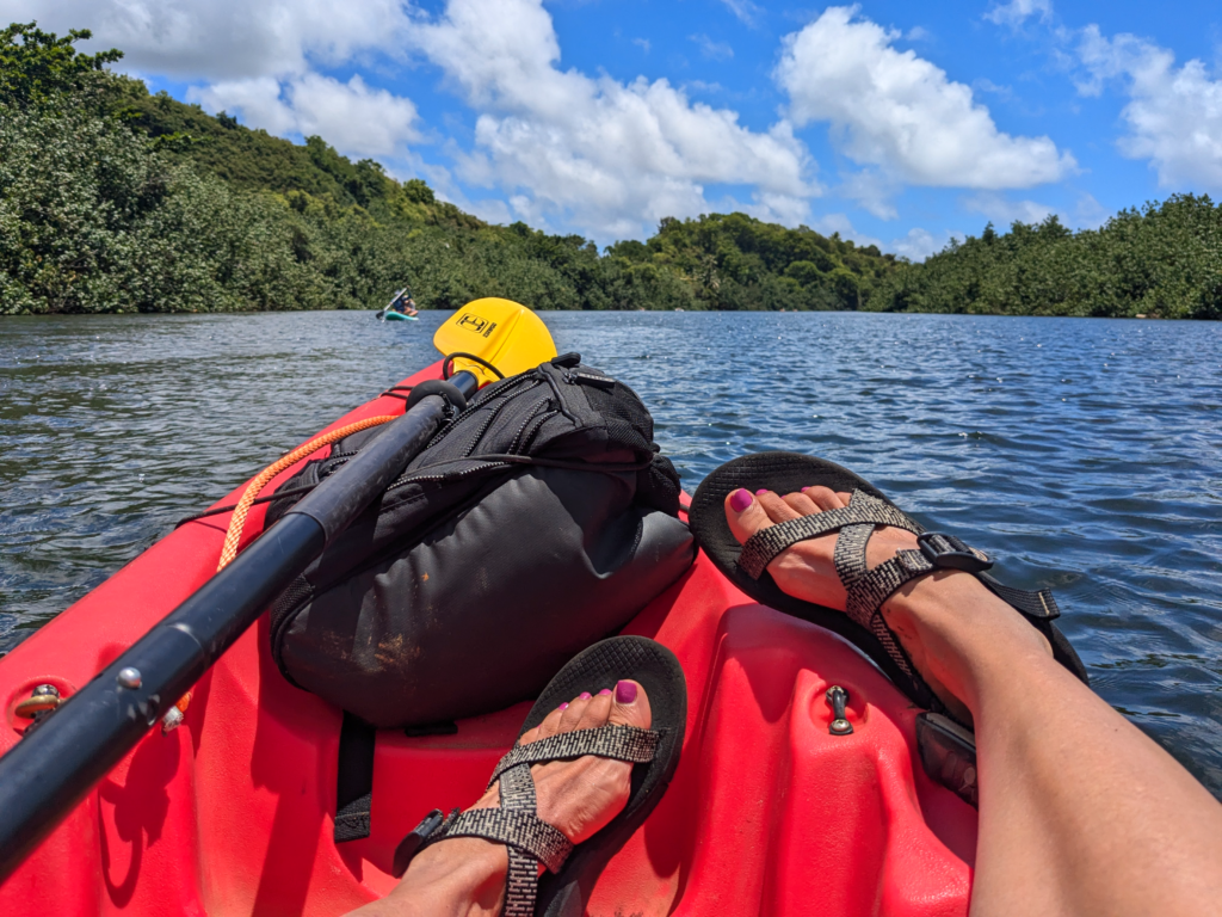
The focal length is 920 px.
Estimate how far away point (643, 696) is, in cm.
55.3
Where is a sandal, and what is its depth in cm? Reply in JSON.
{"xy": [851, 559], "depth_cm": 53.4}
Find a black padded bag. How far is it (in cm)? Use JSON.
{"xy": [488, 553], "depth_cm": 54.0}
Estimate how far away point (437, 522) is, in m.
0.56
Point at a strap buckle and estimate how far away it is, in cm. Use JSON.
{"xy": [417, 842], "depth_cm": 47.2}
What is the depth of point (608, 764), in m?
0.51
